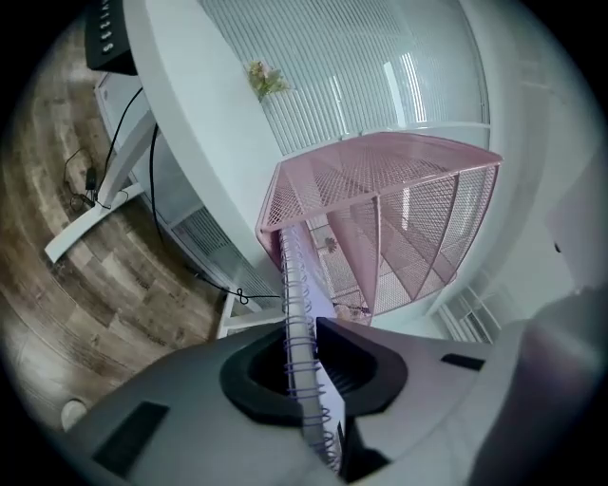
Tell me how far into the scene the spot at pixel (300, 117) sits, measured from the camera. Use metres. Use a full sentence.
The camera's distance to the spot at pixel (300, 117) comes out to 0.471 meters.
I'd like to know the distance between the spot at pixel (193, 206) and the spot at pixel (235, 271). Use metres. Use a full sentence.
The straight-line distance between the spot at pixel (193, 206) and the spot at pixel (235, 271) is 0.523 meters.
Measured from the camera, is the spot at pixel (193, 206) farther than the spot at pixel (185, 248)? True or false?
False.
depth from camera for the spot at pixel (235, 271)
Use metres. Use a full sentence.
The z-distance from the camera to the spot at pixel (235, 271) is 0.960 meters.
